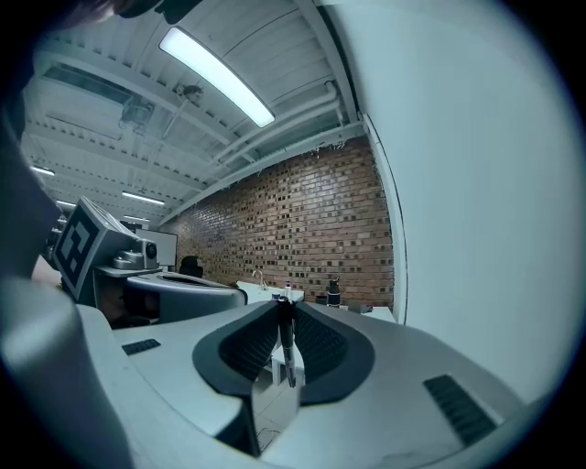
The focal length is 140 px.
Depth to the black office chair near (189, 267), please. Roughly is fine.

161 cm

